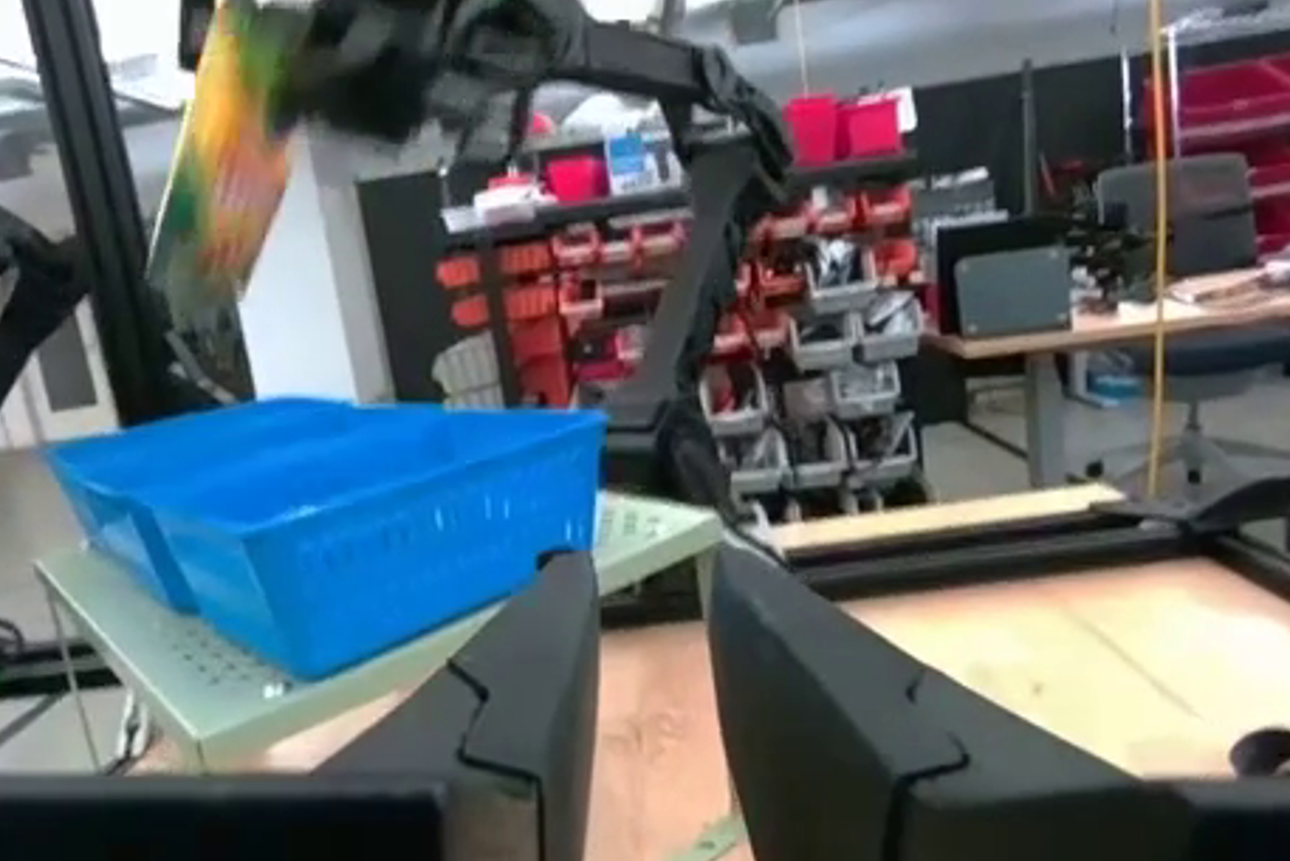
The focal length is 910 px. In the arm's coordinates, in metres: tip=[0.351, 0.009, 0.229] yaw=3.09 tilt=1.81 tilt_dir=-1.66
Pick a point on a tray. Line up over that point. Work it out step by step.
Tray: at (345, 529)
Going straight down, the gripper lands: below the image
Offset right in the image ~ -0.079 m
Offset up in the image ~ 0.162 m
Image right, in the arm's axes = (cos(yaw), sin(yaw)) = (cos(3.09), sin(3.09)) = (-0.999, 0.052)
Image up, in the arm's axes = (-sin(yaw), cos(yaw)) = (-0.052, -0.999)
Move = offset right * image right + offset up * image up = -0.079 * (-0.999, 0.052) + 0.162 * (-0.052, -0.999) = (0.070, -0.166) m
New position = tip + move = (0.351, 0.009) + (0.070, -0.166) = (0.421, -0.157) m
Distance to move = sqrt(0.070**2 + (-0.166)**2) = 0.180 m
Lined up already (within 0.02 m)? 0.180 >= 0.02, so no
